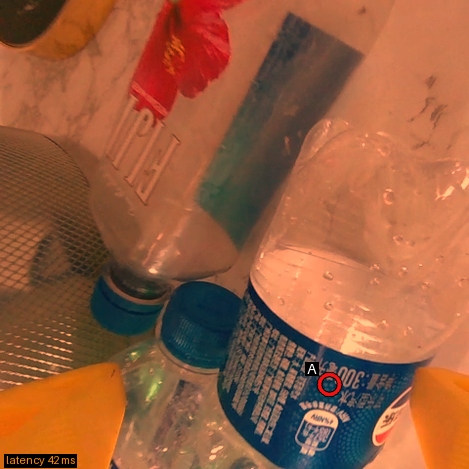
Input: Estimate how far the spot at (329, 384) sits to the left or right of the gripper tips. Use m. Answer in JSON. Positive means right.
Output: {"right_m": 0.014}
